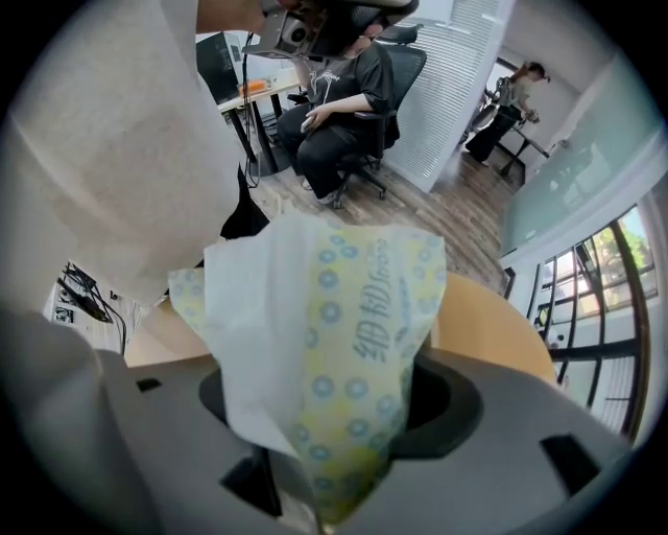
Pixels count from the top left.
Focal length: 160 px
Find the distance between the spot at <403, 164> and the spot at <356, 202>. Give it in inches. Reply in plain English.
The real-world distance between the spot at <403, 164> and the spot at <356, 202> is approximately 24.0 in.

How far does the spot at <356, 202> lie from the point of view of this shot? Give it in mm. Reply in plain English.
Relative to the camera, the spot at <356, 202> sits at a depth of 1215 mm.

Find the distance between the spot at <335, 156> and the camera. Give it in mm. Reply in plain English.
The spot at <335, 156> is at a depth of 814 mm.

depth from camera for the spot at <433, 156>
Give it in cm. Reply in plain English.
Seen from the camera, the spot at <433, 156> lies at a depth of 97.1 cm.

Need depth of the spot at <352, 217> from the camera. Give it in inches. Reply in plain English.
The estimated depth of the spot at <352, 217> from the camera is 45.8 in.

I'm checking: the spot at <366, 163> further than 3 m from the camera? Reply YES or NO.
NO

